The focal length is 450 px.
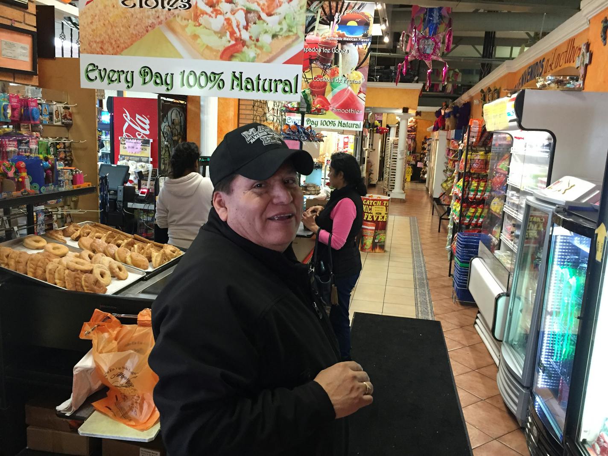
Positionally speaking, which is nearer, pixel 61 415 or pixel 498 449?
pixel 61 415

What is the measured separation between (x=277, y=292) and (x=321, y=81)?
19.5ft

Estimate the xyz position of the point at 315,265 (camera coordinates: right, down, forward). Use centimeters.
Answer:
(9, 30, 360)

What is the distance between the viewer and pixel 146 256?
306 centimetres

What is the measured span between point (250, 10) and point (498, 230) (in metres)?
3.76

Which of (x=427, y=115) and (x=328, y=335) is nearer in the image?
(x=328, y=335)

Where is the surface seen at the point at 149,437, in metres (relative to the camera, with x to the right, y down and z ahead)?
(-0.71, 0.97, 2.07)

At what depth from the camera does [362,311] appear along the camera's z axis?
5.36 meters

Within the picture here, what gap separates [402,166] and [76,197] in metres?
13.6

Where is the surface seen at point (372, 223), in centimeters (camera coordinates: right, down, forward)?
(127, -9, 829)

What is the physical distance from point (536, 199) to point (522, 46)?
311 inches

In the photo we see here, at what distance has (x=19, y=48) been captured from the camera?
336 cm

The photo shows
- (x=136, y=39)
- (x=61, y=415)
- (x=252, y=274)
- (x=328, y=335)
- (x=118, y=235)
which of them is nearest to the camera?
(x=252, y=274)

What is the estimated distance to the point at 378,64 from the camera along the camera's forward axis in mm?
18531

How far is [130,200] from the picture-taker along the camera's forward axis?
21.2 feet

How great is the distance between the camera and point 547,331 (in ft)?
9.75

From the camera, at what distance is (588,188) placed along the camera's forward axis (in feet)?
9.31

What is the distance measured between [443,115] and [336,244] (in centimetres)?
1490

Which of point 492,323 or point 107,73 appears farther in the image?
point 492,323

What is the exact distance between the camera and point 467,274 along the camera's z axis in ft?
19.0

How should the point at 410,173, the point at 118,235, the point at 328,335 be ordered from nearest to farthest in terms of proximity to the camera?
1. the point at 328,335
2. the point at 118,235
3. the point at 410,173

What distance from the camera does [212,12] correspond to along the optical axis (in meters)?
2.52

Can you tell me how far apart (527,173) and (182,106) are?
4072 mm
